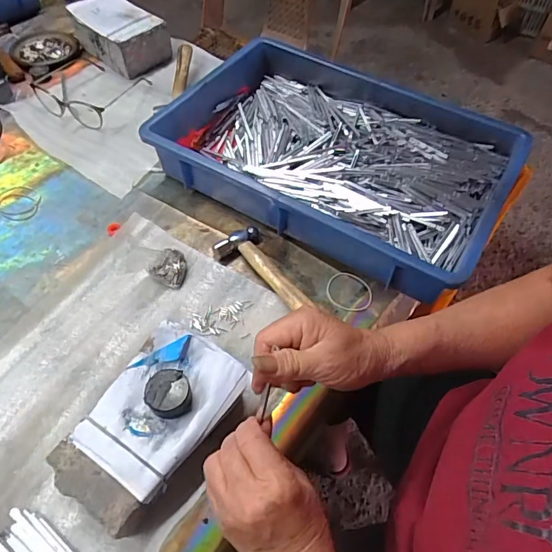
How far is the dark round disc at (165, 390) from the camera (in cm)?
39.7
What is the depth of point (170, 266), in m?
0.514
